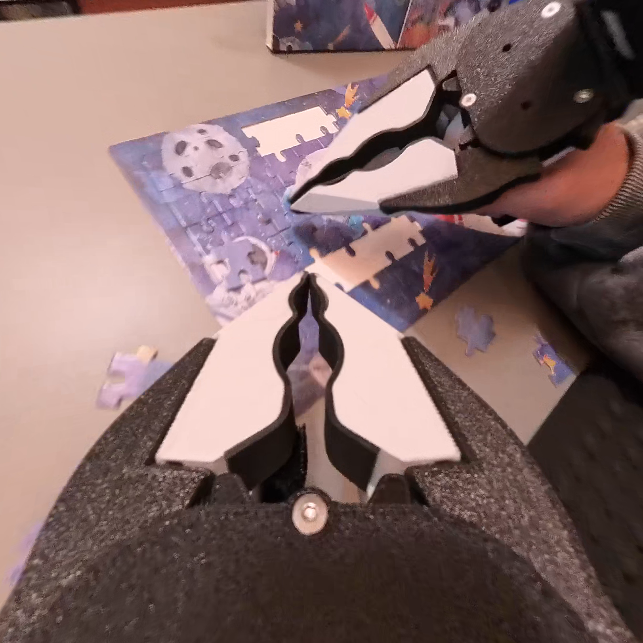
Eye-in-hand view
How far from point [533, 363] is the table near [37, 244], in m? 0.351 meters.
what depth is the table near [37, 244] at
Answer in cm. 17.7 centimeters.
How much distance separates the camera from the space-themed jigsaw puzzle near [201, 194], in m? 0.217 meters.
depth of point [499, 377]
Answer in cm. 24.8 centimeters.
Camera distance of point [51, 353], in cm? 16.5 centimeters.
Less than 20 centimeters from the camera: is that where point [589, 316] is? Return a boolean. False
